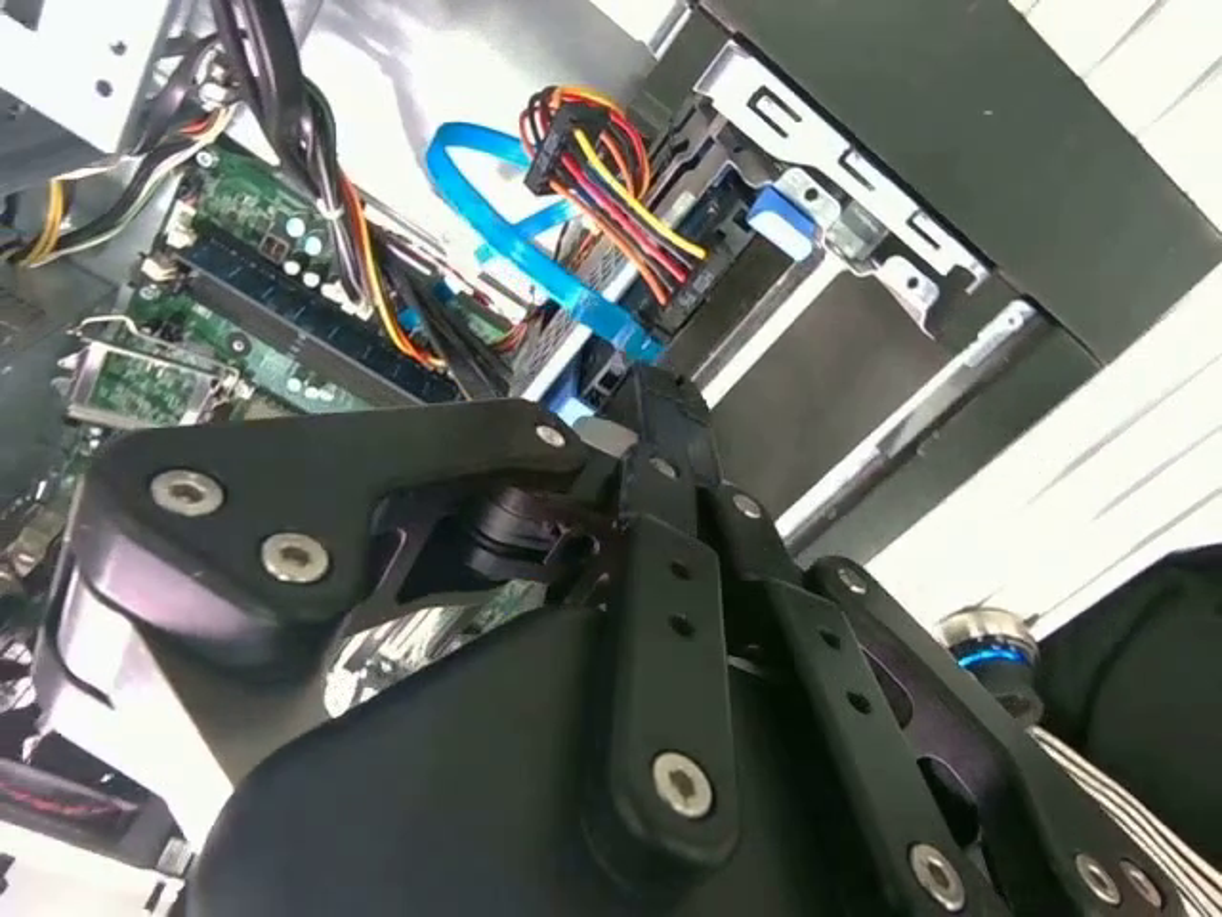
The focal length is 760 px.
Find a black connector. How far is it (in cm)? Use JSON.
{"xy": [575, 115], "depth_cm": 18.1}
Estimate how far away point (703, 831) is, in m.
0.062
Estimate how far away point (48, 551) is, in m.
0.383
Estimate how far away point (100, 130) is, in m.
0.169
